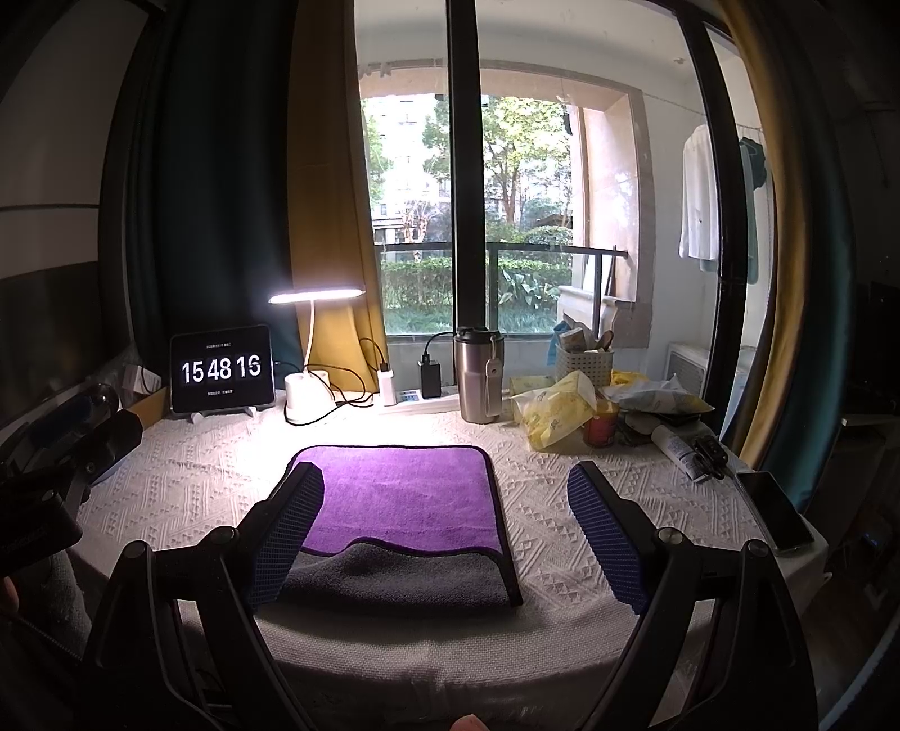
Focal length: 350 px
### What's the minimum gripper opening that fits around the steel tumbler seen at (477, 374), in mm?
83

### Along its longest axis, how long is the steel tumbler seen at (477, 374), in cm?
17

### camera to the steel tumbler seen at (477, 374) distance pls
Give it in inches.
23

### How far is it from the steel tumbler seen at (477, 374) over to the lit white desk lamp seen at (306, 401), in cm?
35

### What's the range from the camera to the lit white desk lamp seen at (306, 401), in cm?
65

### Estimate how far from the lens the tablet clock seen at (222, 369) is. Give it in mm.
643

